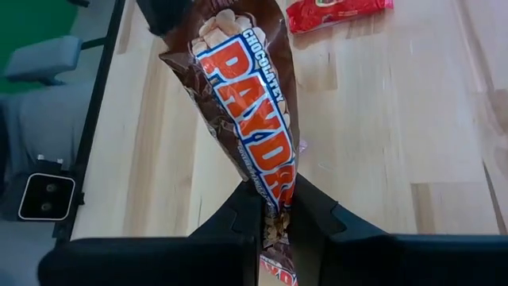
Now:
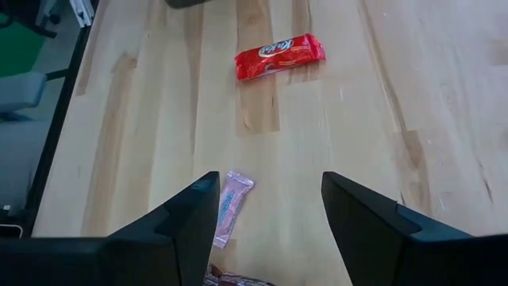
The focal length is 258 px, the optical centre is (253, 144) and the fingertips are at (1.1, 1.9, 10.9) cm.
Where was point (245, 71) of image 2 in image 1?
[299, 24]
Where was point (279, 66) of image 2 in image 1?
[338, 17]
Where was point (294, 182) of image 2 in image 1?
[353, 144]
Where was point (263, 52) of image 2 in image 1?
[320, 1]
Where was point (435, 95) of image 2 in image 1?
out of view
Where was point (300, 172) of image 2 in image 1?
[360, 134]
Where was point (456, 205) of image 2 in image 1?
out of view
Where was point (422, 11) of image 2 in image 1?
out of view
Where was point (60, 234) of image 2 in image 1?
[108, 189]
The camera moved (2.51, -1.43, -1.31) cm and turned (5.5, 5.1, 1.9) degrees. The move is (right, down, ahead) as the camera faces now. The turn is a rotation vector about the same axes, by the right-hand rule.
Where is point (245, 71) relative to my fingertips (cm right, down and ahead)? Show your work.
Match in image 1: (299, 24)
Lens distortion: small
Corrected for the turn = (299, 24) rotated by (-5.5, -5.1, -1.9) degrees = (271, 53)
Disparity in x = 271 − 245 = 26 px
Pixels from centre = 271 − 253 = 18 px
Depth = (focal length × move right − pixels from centre × move ahead) ÷ disparity = (258 × 2.51 − 18 × (-1.31)) ÷ 26 = (647.58 − (-23.58)) ÷ 26 = 671.16 ÷ 26 = 25.8 cm
Right of the camera = (x − centre x) × depth ÷ focal length = (245 − 253) × 25.8 ÷ 258 = -0.8 cm
Down from the camera = (y − centre y) × depth ÷ focal length = (71 − 144) × 25.8 ÷ 258 = -7.3 cm
From the fingertips = (right, down, depth) − fingertips = (-0.8, -7.3, 25.8) − (1.1, 1.9, 10.9) = (-1.9, -9.2, 14.9) cm
Between the fingers? no
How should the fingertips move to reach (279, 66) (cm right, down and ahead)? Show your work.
Match in image 1: (338, 17)
Lens distortion: small
Corrected for the turn = (338, 17) rotated by (-5.5, -5.1, -1.9) degrees = (307, 47)
Disparity in x = 307 − 279 = 28 px
Pixels from centre = 307 − 253 = 54 px
Depth = (focal length × move right − pixels from centre × move ahead) ÷ disparity = (258 × 2.51 − 54 × (-1.31)) ÷ 28 = (647.58 − (-70.74)) ÷ 28 = 718.32 ÷ 28 = 25.7 cm
Right of the camera = (x − centre x) × depth ÷ focal length = (279 − 253) × 25.7 ÷ 258 = 2.6 cm
Down from the camera = (y − centre y) × depth ÷ focal length = (66 − 144) × 25.7 ÷ 258 = -7.8 cm
From the fingertips = (right, down, depth) − fingertips = (2.6, -7.8, 25.7) − (1.1, 1.9, 10.9) = (1.5, -9.7, 14.8) cm
Between the fingers? no
